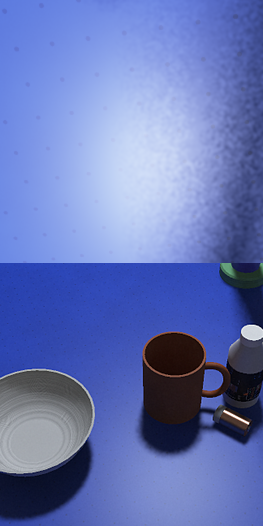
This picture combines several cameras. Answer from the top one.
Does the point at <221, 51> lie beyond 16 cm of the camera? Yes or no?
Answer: yes
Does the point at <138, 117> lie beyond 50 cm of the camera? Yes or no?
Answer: no
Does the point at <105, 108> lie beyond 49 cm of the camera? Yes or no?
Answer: no
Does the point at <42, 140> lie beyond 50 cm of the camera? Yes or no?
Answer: no
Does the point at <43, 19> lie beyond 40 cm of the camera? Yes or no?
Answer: no
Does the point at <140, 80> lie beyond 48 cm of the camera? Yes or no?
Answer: no
